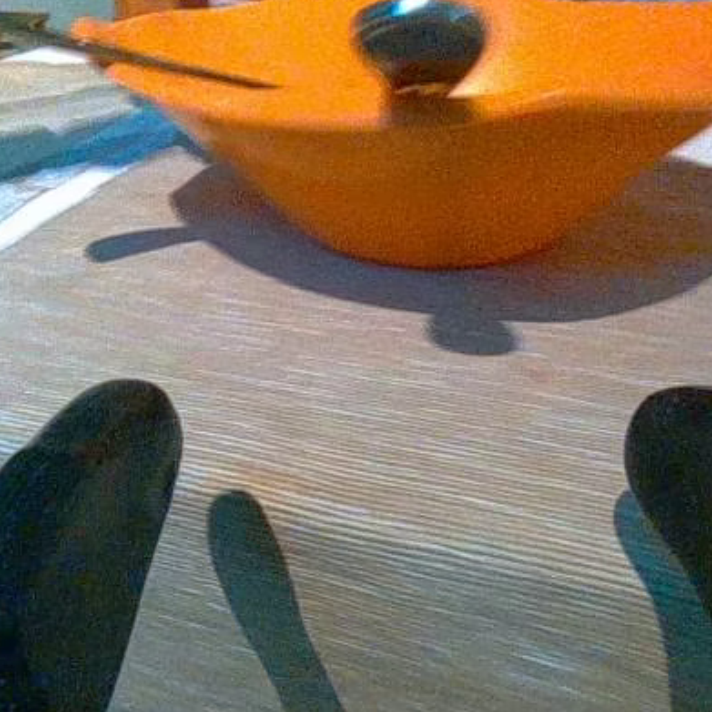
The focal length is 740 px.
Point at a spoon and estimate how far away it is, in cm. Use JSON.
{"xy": [423, 39], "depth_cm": 10.9}
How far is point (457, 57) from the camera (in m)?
0.114
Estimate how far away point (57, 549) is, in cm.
6.7
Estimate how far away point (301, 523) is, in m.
0.130
